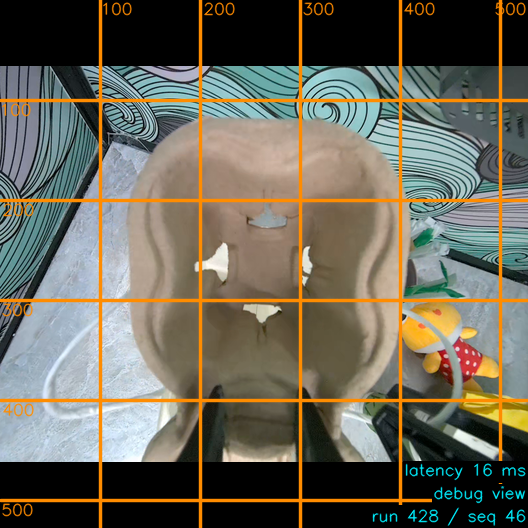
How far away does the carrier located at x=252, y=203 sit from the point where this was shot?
11.0 cm
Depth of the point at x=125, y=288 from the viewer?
40.5 cm
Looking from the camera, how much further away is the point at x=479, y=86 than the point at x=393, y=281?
9.0 cm
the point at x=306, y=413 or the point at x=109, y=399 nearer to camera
The point at x=306, y=413
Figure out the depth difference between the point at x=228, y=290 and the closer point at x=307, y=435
5.7 cm
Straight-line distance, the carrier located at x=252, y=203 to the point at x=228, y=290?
4.7 cm
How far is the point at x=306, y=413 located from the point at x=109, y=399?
42.7 cm
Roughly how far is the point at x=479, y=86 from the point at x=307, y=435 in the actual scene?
24.5 cm
